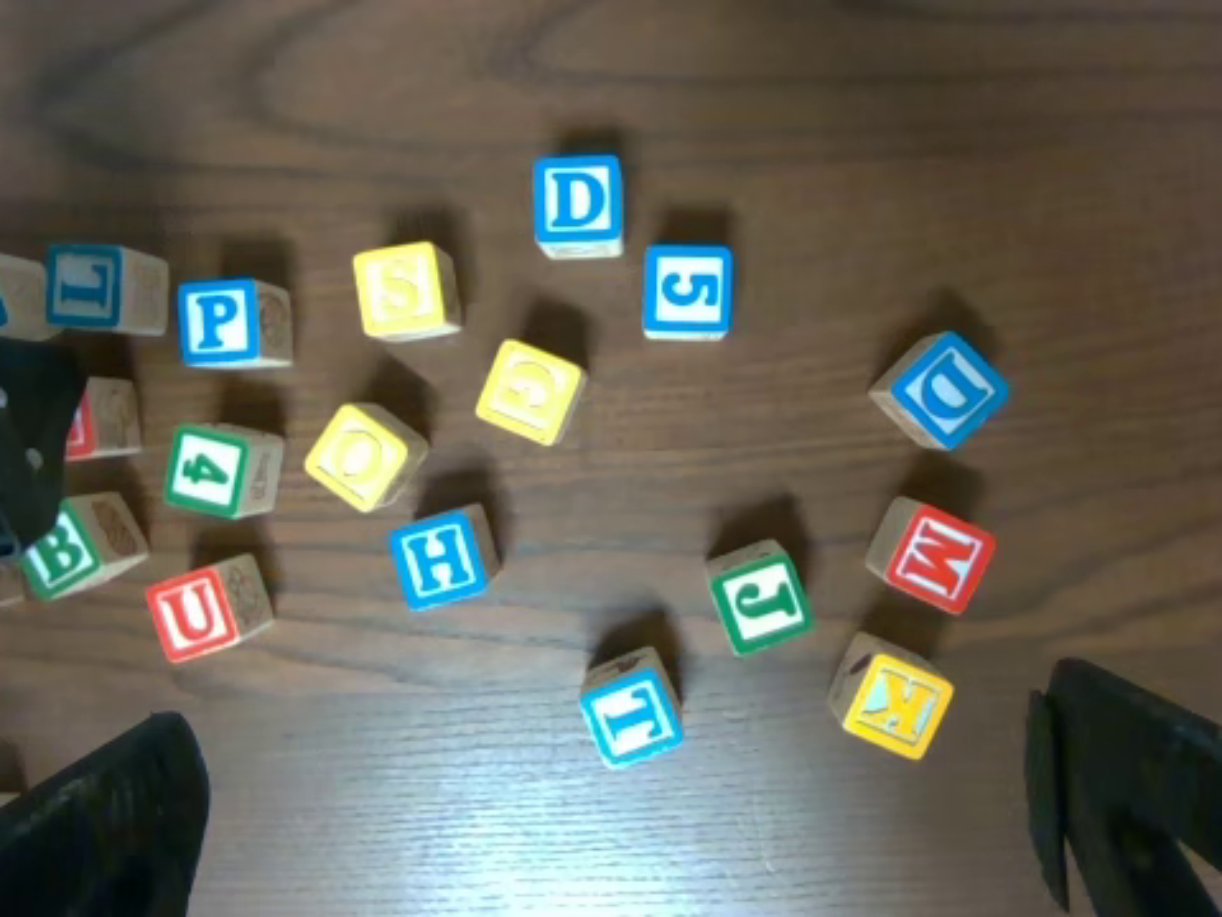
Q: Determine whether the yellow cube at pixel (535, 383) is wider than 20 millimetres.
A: yep
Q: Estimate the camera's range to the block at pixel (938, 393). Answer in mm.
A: Roughly 283 millimetres from the viewpoint.
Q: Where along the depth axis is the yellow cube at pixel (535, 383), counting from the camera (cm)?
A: The yellow cube at pixel (535, 383) sits about 29.4 centimetres away.
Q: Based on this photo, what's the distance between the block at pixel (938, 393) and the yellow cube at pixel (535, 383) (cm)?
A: Around 13.9 centimetres.
